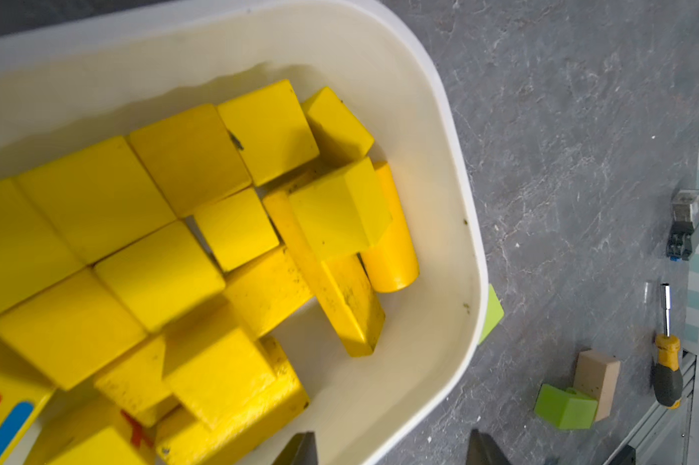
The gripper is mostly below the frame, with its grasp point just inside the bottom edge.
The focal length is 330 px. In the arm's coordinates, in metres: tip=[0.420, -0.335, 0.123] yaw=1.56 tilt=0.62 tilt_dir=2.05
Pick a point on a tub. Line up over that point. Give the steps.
Tub: at (424, 104)
Where the gripper would land: (289, 335)
Error right in the image ≈ 0.041 m
Error up in the image ≈ 0.100 m
Image right, in the arm's axes = (cos(yaw), sin(yaw)) = (cos(1.56), sin(1.56)) = (0.011, 1.000)
Image up, in the arm's axes = (-sin(yaw), cos(yaw)) = (-1.000, 0.011)
Move = error right × image right + error up × image up = 0.041 × (0.011, 1.000) + 0.100 × (-1.000, 0.011) = (-0.100, 0.042) m
Goal = tip + move = (0.420, -0.335) + (-0.100, 0.042) = (0.320, -0.293) m
Distance to move = √((-0.100)² + 0.042²) = 0.108 m
Already lined up (within 0.02 m)? 0.108 ≥ 0.02, so no
